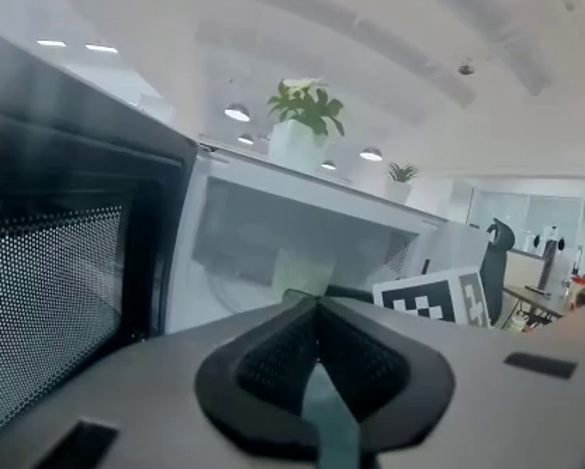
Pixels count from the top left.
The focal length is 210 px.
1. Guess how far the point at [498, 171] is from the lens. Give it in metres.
2.35m
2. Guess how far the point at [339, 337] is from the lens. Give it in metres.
0.09m
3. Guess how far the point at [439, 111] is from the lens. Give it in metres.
3.26m
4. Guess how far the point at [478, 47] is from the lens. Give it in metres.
1.48m
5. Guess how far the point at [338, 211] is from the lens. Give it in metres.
0.24m
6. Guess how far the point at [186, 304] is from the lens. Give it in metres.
0.24m
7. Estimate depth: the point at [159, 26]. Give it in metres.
2.21m
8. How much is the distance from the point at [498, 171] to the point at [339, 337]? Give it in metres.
4.02m
